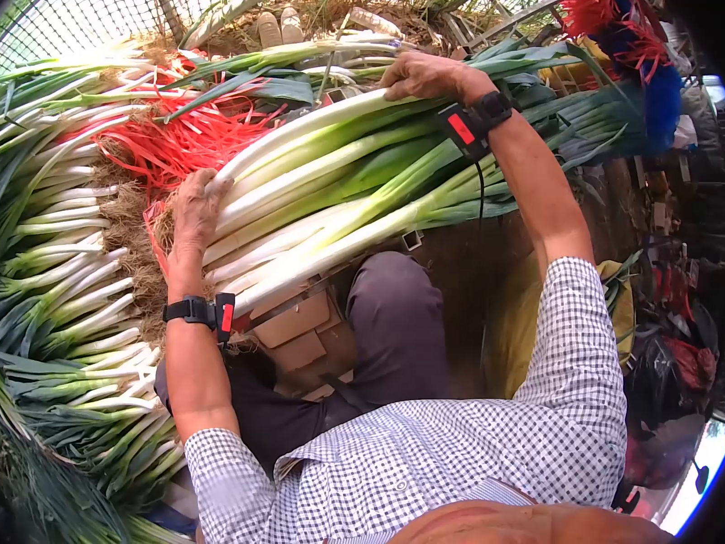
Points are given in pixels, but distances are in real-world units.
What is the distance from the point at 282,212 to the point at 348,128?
0.174m

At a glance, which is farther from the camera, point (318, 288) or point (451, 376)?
point (451, 376)

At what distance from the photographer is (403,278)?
35.5 centimetres

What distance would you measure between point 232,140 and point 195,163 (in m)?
0.130

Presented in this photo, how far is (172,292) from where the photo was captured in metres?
0.312

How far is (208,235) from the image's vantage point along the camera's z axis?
0.356 meters

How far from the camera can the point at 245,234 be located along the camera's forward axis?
1.443 feet

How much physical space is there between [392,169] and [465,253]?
1.821ft

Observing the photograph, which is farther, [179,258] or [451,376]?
[451,376]

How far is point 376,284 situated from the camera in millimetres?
358

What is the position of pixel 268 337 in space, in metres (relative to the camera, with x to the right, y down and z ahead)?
(-0.262, 0.185, 0.738)

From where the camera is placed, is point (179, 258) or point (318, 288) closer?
point (179, 258)

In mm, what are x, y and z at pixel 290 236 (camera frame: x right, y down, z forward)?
(-113, -57, 429)

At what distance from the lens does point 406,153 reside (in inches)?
16.74

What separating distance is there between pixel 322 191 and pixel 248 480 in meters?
0.419

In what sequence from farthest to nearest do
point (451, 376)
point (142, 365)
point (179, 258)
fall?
point (451, 376), point (142, 365), point (179, 258)

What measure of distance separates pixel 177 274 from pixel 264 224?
0.172m

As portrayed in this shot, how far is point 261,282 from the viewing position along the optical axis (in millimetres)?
415

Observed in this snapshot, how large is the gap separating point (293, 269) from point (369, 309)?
13.1cm

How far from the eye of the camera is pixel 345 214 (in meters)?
0.416

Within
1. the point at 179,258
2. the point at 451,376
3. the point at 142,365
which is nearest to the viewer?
the point at 179,258

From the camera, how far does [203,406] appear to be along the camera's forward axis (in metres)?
0.265

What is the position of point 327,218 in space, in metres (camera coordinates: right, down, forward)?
(-0.053, -0.084, 0.427)
